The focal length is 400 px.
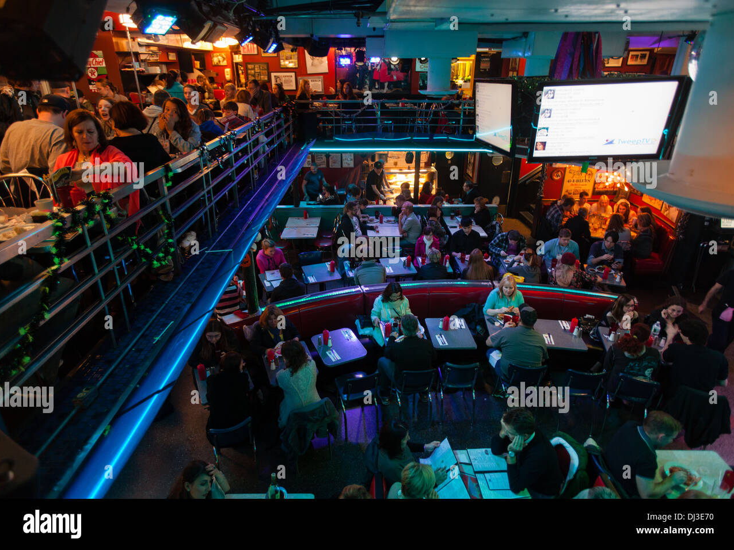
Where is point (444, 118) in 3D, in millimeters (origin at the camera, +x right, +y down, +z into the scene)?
(2303, -4624, 11742)

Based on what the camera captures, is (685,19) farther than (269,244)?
No

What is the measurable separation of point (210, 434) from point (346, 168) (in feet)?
35.0

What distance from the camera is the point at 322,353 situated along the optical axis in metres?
4.82

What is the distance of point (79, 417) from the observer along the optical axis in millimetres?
2252

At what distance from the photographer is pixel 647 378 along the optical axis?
4.42 m

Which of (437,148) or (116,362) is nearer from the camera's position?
(116,362)

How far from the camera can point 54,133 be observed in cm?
322

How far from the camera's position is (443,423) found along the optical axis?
4941 millimetres

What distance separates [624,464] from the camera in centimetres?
326

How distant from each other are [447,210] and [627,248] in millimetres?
3751

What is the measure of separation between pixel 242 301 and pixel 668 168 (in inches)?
245

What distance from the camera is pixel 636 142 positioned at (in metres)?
2.87

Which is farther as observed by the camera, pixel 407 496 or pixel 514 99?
pixel 514 99

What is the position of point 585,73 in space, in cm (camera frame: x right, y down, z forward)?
(209, -192, 379)

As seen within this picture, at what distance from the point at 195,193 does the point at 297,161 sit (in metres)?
5.12

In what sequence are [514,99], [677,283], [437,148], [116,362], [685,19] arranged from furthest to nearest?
1. [437,148]
2. [677,283]
3. [514,99]
4. [116,362]
5. [685,19]

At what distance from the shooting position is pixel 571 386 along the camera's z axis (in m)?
4.67

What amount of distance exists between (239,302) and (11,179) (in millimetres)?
3656

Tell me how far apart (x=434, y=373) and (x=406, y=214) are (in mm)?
4235

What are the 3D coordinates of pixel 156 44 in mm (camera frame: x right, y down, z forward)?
(-5282, -5797, 10006)

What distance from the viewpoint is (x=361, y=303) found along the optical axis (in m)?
5.98

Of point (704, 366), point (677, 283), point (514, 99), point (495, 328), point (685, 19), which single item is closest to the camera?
point (685, 19)
